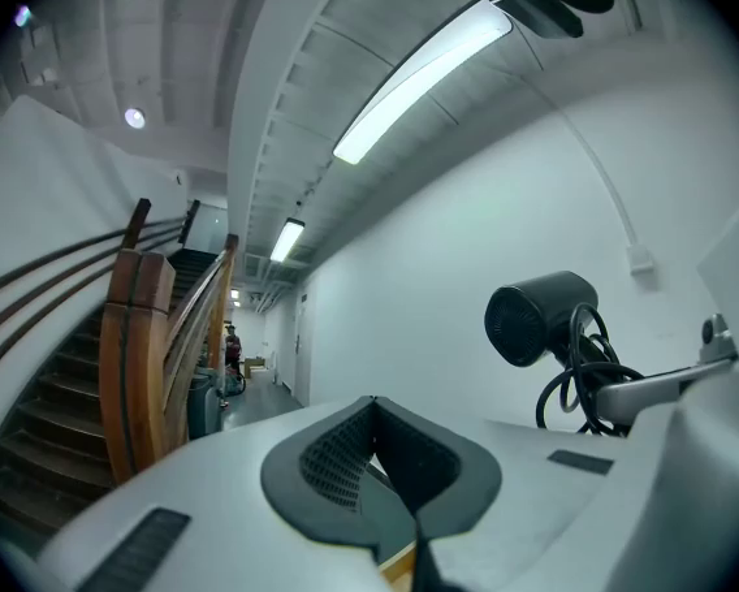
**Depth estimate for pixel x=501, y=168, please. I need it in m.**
0.88

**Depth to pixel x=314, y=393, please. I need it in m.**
2.48

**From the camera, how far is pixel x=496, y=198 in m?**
0.90

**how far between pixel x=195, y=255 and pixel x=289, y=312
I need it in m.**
2.38

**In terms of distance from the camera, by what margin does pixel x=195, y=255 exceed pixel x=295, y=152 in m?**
1.77

